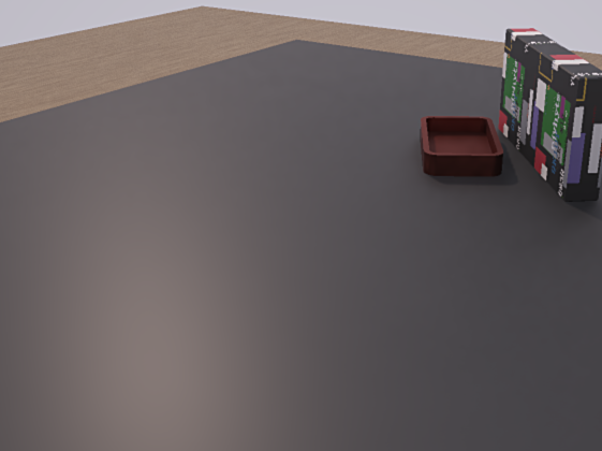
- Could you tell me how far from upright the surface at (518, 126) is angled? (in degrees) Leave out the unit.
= 0
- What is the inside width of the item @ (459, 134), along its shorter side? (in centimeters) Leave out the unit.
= 4.6
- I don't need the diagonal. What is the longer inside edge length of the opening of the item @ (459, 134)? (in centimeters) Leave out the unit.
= 8.5
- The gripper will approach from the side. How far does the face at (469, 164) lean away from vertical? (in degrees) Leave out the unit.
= 0
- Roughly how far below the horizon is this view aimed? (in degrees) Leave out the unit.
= 23
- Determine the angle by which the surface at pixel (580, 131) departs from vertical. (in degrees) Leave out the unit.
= 0
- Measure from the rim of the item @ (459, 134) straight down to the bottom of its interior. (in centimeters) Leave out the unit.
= 1.1
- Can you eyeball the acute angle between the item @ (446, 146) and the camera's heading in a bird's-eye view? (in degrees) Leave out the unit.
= 6
